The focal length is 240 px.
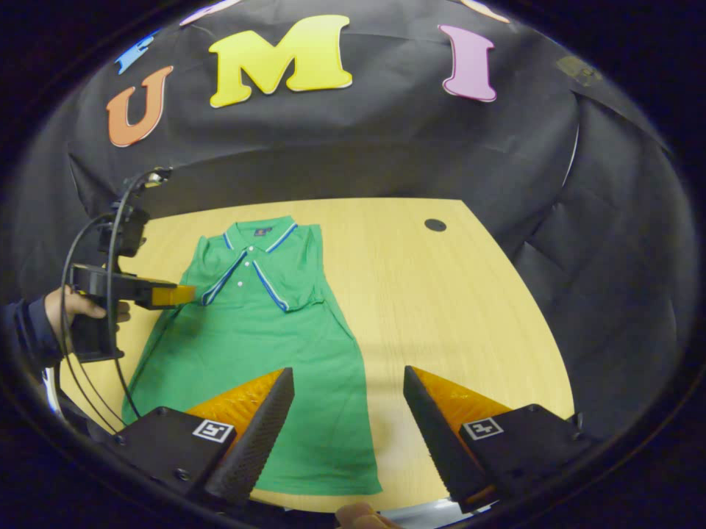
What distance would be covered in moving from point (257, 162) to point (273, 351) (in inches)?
20.29

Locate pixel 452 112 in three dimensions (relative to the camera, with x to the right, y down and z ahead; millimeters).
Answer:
(253, -433, 433)

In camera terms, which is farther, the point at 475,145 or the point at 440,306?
the point at 475,145

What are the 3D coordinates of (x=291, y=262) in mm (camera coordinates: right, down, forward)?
(-118, -4, 444)

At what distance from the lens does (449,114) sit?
440 millimetres

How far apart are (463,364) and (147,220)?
1023 millimetres

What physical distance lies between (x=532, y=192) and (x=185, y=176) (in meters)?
1.076

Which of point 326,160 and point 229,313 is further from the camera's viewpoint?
point 326,160

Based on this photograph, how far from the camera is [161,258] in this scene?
1.485ft

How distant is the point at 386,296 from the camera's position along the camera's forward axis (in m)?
0.384

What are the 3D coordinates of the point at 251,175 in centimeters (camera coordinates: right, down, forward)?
(-27.1, -27.6, 55.2)

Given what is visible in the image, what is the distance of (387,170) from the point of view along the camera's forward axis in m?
0.579

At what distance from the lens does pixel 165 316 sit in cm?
32.0

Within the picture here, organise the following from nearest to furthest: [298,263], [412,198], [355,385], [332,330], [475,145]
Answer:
1. [355,385]
2. [332,330]
3. [298,263]
4. [475,145]
5. [412,198]

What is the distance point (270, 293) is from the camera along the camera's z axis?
1.247 ft

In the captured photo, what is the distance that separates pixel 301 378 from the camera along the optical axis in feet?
0.887

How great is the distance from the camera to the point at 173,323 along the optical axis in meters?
0.313

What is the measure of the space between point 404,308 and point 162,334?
0.425 metres

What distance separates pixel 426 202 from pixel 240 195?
1.772 ft

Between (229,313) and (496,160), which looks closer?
(229,313)

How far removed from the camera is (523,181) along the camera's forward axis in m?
0.554

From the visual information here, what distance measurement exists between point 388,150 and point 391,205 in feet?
0.573

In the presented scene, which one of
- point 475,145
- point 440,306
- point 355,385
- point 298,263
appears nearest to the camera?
point 355,385
